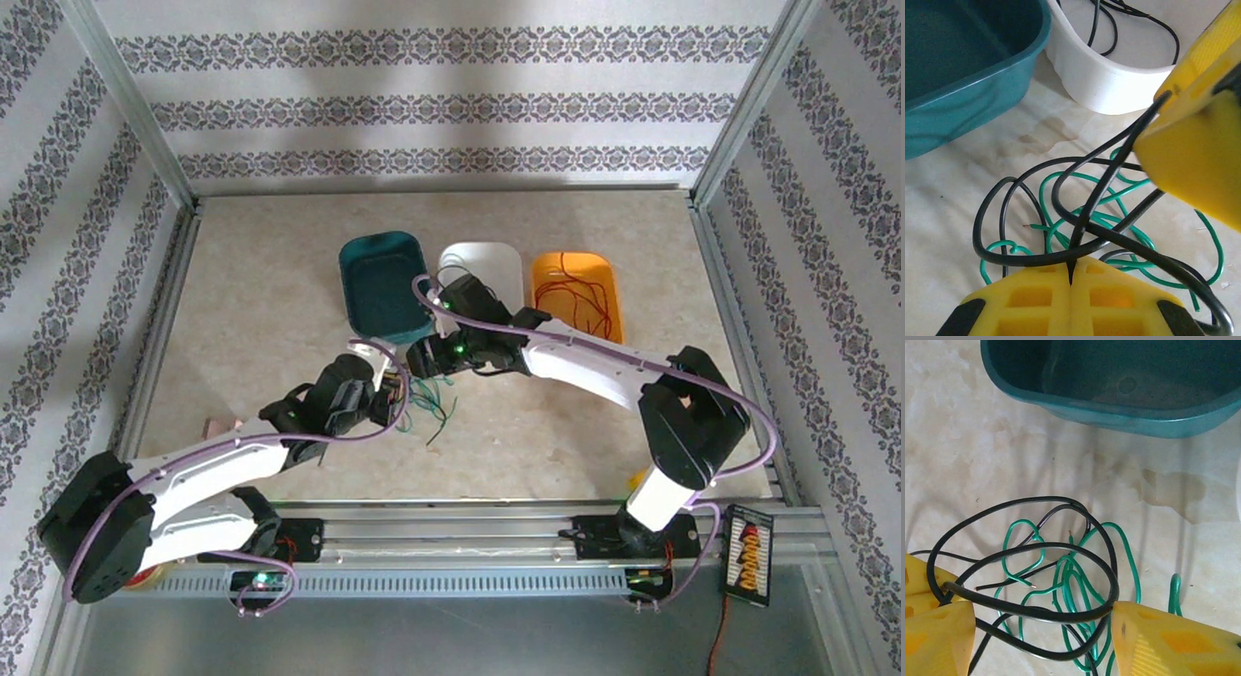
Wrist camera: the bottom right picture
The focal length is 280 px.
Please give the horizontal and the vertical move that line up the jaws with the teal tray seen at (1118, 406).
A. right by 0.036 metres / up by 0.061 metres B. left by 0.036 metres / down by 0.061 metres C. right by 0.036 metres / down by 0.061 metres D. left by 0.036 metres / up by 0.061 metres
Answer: A
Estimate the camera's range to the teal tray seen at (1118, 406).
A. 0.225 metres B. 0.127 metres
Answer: B
